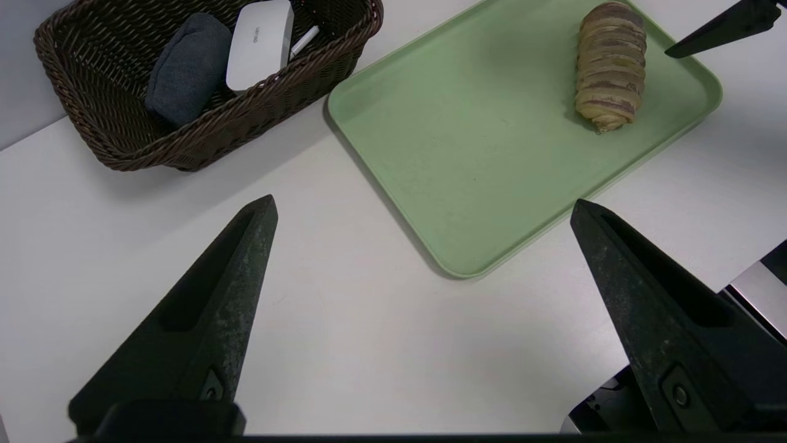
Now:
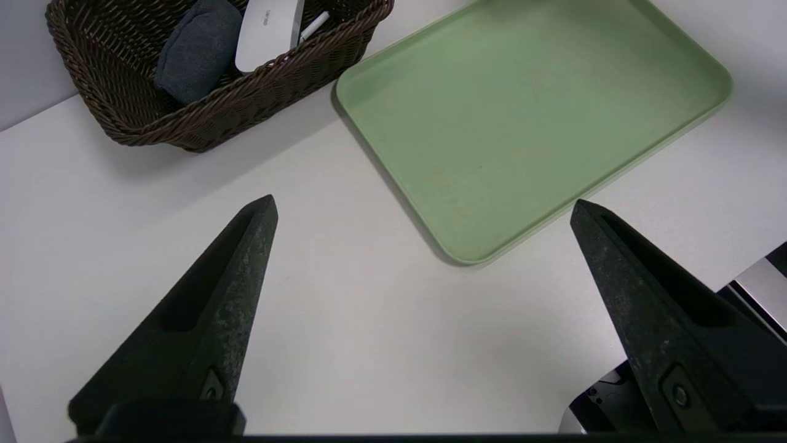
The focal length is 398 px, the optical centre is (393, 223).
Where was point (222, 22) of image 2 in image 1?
[211, 41]
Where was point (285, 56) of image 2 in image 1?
[276, 76]
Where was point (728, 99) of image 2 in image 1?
[718, 106]
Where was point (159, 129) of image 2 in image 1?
[152, 153]
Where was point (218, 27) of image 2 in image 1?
[208, 46]
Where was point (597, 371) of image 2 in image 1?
[596, 379]
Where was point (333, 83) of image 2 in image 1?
[325, 98]
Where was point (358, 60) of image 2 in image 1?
[348, 75]
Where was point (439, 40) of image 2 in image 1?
[429, 51]
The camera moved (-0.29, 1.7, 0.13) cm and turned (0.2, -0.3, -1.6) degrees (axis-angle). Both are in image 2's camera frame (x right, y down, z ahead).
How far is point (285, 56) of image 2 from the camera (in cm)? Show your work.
In image 1: (276, 76)
Lens distortion: small
Corrected for the turn = (276, 76) rotated by (-0.2, 0.3, 1.6) degrees = (283, 75)
Parallax in y = 75 − 56 = 19 px
Pixels from centre = 75 − 223 = -148 px
Depth = (focal length × move down − pixels from centre × move ahead) ÷ parallax = (398 × 1.7 − (-148) × 0.13) ÷ 19 = (676.6 − (-19.24)) ÷ 19 = 695.84 ÷ 19 = 36.6 cm
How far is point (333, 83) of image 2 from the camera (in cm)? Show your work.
In image 1: (325, 98)
Lens distortion: small
Corrected for the turn = (325, 98) rotated by (-0.2, 0.3, 1.6) degrees = (331, 98)
Parallax in y = 98 − 83 = 15 px
Pixels from centre = 98 − 223 = -125 px
Depth = (focal length × move down − pixels from centre × move ahead) ÷ parallax = (398 × 1.7 − (-125) × 0.13) ÷ 15 = (676.6 − (-16.25)) ÷ 15 = 692.85 ÷ 15 = 46.2 cm
